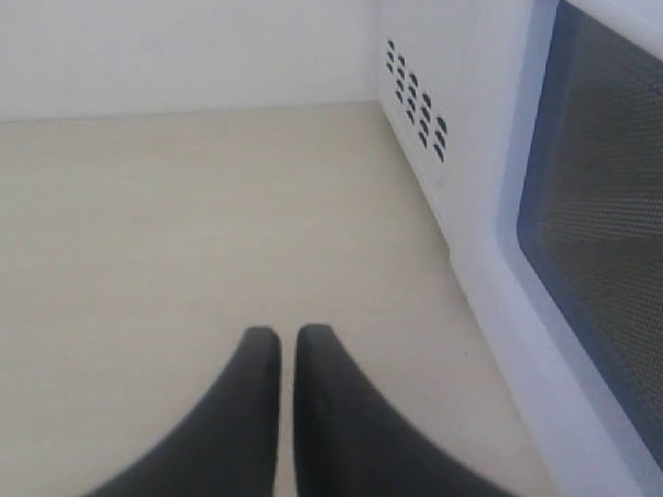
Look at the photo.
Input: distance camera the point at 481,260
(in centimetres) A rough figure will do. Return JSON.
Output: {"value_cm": 38}
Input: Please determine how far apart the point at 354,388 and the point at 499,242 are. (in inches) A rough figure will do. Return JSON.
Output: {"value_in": 11}
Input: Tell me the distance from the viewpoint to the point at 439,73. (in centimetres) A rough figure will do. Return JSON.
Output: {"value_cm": 42}
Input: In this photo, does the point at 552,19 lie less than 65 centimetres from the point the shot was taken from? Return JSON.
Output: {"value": true}
